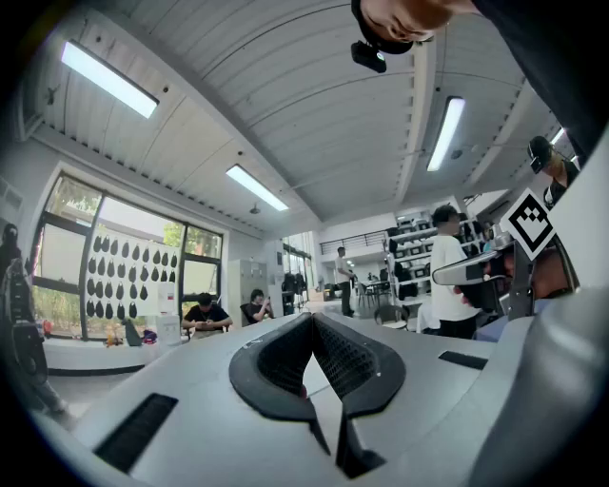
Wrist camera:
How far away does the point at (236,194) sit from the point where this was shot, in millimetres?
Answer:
2390 mm from the camera.
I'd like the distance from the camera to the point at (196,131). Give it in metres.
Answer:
Roughly 1.136 m from the viewpoint.
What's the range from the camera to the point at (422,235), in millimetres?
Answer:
Approximately 2382 mm.
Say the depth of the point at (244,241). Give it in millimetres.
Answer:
3577 mm, roughly.
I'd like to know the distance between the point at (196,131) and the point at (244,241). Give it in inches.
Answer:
The distance is about 108.7 in.
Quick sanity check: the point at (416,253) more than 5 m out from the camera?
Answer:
No
